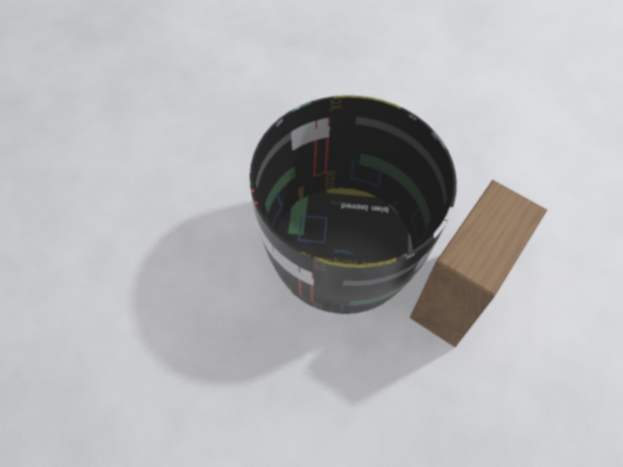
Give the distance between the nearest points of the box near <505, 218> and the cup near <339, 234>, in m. Around 0.005 metres.
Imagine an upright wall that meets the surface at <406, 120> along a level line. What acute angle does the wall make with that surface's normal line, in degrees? Around 90 deg.
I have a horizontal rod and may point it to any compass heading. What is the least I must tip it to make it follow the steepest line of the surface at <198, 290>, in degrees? Around 0 deg.
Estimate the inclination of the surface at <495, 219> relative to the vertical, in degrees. Around 90 deg.
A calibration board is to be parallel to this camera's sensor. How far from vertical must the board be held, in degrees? Around 61 deg.
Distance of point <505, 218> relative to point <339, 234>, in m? Around 0.092 metres.
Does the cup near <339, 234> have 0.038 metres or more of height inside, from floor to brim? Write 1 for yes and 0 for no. 1
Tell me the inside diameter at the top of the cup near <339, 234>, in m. Around 0.083 metres.
